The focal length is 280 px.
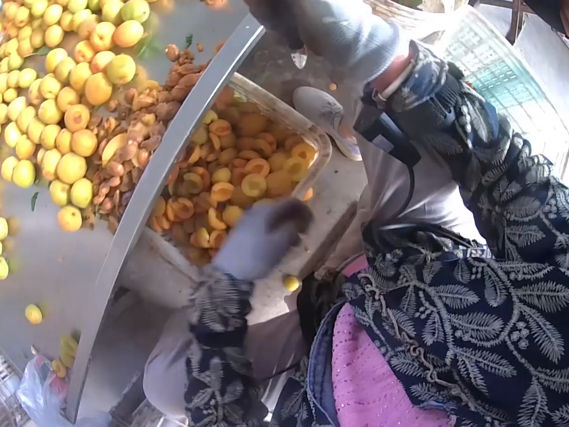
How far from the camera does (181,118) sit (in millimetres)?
283

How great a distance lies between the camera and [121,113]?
31.7 cm

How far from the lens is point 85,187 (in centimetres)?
31.4

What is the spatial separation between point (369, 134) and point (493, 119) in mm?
123

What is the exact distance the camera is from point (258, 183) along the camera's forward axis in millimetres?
469

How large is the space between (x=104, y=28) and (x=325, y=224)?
67.5cm

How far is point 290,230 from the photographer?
312 millimetres

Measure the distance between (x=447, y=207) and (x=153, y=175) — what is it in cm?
36.7

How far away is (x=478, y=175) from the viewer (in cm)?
21.6

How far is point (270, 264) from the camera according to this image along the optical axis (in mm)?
291

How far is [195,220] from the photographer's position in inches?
20.94

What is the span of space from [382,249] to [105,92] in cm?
44.4

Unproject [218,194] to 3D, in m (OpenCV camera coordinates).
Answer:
(-0.116, -0.033, 0.479)

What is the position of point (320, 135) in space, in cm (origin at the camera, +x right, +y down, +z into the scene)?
(6.1, -13.2, 45.6)

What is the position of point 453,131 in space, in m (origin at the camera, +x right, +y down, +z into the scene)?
(0.147, -0.070, 0.201)

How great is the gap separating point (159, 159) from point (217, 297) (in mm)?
165

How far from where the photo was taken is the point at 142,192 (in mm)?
291
